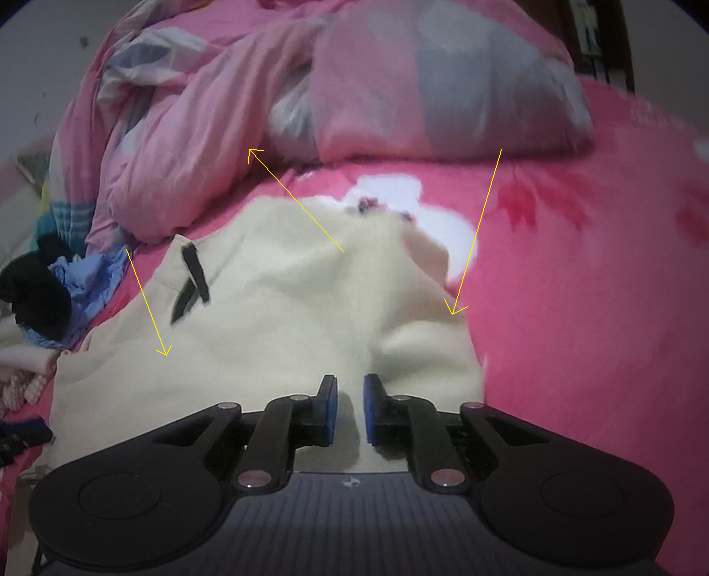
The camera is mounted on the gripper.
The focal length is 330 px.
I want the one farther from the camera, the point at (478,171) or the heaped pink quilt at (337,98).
heaped pink quilt at (337,98)

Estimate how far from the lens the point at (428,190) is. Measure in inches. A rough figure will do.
12

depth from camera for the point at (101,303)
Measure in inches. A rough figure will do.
18

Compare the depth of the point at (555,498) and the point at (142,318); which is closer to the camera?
point at (555,498)

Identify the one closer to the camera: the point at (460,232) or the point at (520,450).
point at (520,450)

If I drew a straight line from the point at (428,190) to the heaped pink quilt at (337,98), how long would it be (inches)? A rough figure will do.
7

